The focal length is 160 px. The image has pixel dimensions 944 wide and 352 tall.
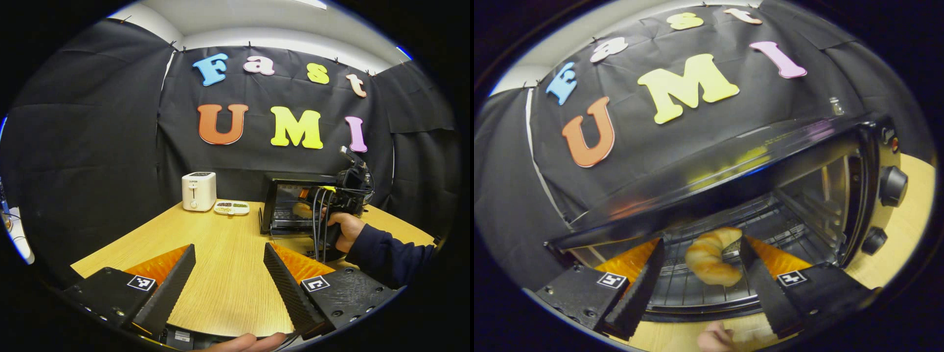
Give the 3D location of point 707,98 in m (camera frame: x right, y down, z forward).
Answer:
(-0.001, -0.335, 0.533)

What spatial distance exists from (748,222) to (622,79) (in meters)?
0.775

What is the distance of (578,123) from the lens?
0.493 meters

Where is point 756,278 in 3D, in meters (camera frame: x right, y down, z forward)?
(0.033, 0.079, 0.082)

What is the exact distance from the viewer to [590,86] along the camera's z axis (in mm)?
468

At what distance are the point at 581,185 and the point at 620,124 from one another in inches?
14.05

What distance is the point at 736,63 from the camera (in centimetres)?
50.1

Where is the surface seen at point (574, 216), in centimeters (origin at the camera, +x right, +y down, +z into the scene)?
(-68.5, 23.2, 55.7)

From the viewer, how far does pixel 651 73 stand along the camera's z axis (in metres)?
0.505

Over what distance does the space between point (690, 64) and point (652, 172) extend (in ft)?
1.795

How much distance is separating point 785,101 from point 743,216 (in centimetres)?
54.9

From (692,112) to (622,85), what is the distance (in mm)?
357

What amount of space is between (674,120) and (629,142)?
19.8 centimetres

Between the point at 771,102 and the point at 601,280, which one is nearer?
the point at 601,280

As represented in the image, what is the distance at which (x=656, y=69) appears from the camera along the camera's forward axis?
19.81 inches

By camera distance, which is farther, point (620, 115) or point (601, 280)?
point (620, 115)

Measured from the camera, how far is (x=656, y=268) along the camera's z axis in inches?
3.96

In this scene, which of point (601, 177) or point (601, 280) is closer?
point (601, 280)

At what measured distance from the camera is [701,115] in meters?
0.543

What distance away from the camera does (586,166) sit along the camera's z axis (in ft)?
1.723

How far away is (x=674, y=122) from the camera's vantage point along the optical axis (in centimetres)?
54.3
